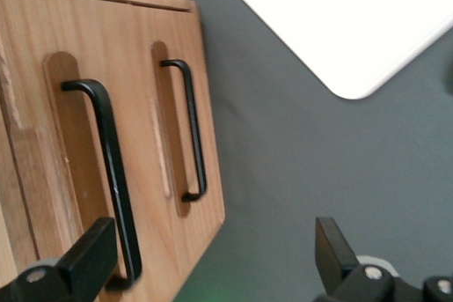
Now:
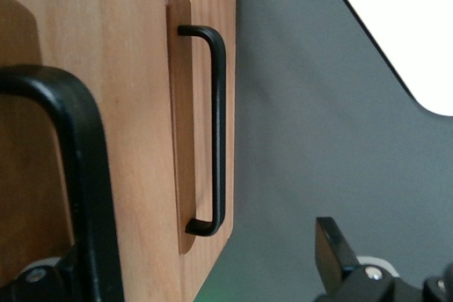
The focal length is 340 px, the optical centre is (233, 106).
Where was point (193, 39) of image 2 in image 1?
[171, 69]
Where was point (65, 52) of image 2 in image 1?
[99, 78]
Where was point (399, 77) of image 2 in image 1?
[321, 79]
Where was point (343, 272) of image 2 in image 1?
on the gripper
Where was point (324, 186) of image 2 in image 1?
[287, 169]
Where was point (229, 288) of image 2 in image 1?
[230, 272]
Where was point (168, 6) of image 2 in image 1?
[152, 50]
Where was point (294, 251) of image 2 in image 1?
[275, 228]
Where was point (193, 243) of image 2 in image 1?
[189, 213]
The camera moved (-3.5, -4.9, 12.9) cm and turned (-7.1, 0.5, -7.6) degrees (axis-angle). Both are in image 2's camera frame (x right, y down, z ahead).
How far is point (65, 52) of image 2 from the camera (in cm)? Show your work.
In image 1: (99, 78)
Lens distortion: small
With the camera's turn undone = (99, 78) rotated by (7.1, -0.5, 7.6) degrees = (100, 17)
Shift in x = 100 - 65 = 35 px
Pixels from centre = 100 - 233 = -133 px
Depth = (focal length * move right - pixels from centre * move ahead) / shift = (340 * (-3.5) - (-133) * 12.9) / 35 = (-1190 - (-1715.7)) / 35 = 525.7 / 35 = 15.0 cm
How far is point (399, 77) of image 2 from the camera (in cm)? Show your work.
In image 1: (321, 79)
Lens distortion: small
With the camera's turn undone = (321, 79) rotated by (7.1, -0.5, 7.6) degrees = (325, 48)
Shift in x = 325 - 399 = -74 px
Pixels from centre = 325 - 233 = 92 px
Depth = (focal length * move right - pixels from centre * move ahead) / shift = (340 * (-3.5) - 92 * 12.9) / (-74) = (-1190 - 1186.8) / (-74) = -2376.8 / (-74) = 32.1 cm
